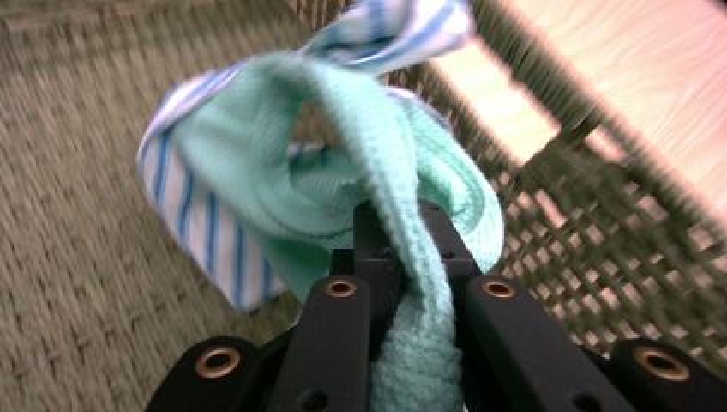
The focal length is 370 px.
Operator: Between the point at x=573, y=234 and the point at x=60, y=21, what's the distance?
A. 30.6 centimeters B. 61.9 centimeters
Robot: A
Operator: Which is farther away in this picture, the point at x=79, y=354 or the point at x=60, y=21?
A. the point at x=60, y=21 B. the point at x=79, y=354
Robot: A
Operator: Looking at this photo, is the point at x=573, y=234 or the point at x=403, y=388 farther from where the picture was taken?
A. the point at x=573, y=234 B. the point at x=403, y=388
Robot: A
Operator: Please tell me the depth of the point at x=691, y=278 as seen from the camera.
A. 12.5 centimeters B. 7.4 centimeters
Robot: A
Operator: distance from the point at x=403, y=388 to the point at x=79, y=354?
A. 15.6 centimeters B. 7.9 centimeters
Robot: A
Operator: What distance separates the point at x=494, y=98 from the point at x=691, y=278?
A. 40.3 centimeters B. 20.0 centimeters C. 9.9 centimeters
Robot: B
